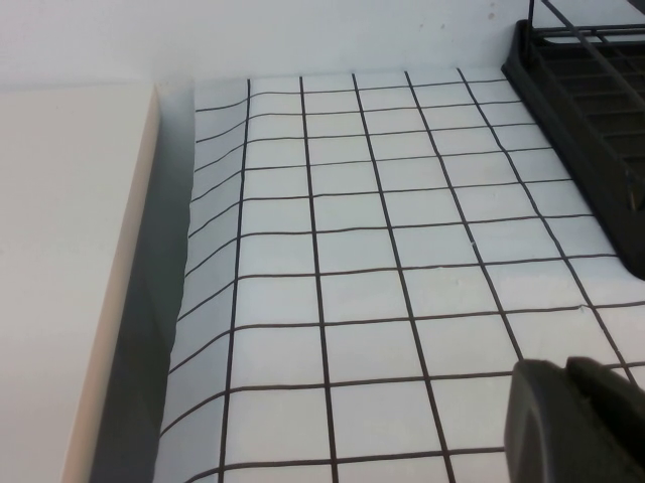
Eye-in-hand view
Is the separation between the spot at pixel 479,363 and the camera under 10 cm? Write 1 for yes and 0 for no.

0

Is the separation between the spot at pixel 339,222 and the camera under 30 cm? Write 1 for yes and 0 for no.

0

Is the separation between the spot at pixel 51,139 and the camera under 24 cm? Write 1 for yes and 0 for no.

0

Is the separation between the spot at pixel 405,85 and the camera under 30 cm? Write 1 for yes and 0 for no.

0

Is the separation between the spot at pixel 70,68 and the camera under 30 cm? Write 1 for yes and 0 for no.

0

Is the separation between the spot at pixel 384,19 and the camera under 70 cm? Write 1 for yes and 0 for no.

1

